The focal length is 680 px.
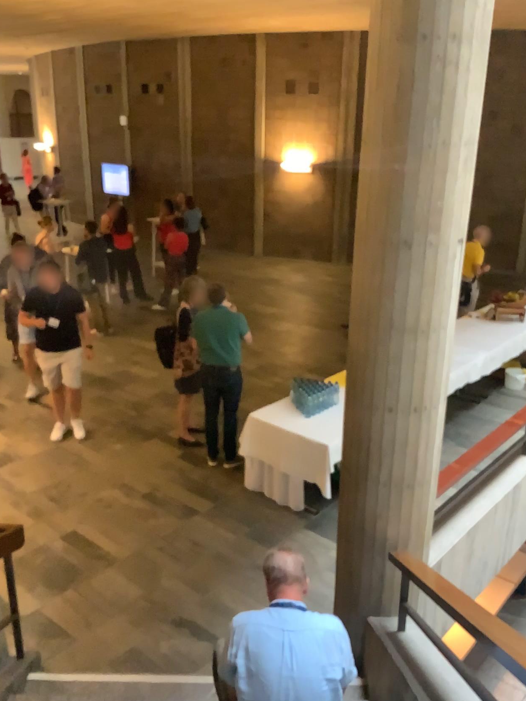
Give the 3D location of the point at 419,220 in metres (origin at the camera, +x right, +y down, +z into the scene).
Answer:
(0.72, -0.60, 3.14)

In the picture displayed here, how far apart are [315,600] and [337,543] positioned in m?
1.05

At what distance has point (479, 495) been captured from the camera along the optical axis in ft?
15.6

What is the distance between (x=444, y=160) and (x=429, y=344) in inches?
34.1

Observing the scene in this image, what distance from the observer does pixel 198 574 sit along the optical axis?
4971 mm

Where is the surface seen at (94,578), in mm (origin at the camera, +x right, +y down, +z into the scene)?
(-1227, 1655, 4911)

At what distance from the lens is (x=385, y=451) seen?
3536 mm

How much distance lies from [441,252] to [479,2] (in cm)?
108

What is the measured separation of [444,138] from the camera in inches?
120

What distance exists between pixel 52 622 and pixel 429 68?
3914 mm

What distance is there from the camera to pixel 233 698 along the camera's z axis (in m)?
3.04

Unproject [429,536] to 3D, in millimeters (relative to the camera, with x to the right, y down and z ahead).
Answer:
(1107, 1242, 4519)

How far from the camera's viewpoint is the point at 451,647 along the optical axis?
2461mm

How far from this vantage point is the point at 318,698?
2.63 metres

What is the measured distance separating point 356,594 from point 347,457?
799mm

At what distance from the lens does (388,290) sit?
3247 millimetres

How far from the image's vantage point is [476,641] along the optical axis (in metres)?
2.35

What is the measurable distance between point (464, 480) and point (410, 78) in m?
2.85
